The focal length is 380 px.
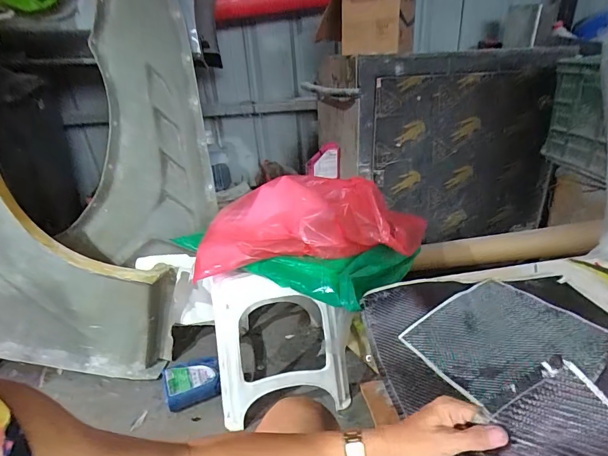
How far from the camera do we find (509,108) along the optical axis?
1199 mm

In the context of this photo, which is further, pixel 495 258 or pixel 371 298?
pixel 495 258

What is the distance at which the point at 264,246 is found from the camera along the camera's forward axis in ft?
2.72

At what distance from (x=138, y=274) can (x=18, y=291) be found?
1.218ft

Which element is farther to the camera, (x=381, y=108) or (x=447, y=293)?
(x=381, y=108)

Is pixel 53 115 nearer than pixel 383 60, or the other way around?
pixel 383 60

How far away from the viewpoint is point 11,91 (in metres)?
1.17

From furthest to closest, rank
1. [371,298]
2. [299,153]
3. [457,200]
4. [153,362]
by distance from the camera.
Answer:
[299,153] > [457,200] > [153,362] > [371,298]

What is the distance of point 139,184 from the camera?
1.19m

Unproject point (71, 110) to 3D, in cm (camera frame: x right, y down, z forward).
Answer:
(-104.2, -52.6, 168.0)

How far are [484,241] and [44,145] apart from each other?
1.46m

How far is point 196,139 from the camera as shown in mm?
1183

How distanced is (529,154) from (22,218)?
1576 mm

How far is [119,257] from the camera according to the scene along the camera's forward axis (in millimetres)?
1220

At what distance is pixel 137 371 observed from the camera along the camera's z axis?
3.722 feet

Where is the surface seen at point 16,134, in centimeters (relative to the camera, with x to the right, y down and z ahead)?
(-93.0, -30.4, 121.6)

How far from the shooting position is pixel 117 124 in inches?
45.24

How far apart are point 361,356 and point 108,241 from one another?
88.7cm

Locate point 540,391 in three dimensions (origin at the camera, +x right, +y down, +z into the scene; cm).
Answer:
(21.9, 15.2, 34.7)

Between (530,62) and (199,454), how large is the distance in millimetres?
1350

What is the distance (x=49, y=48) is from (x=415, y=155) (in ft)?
3.89

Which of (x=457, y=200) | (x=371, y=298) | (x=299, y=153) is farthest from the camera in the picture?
(x=299, y=153)

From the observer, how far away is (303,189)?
0.94 metres
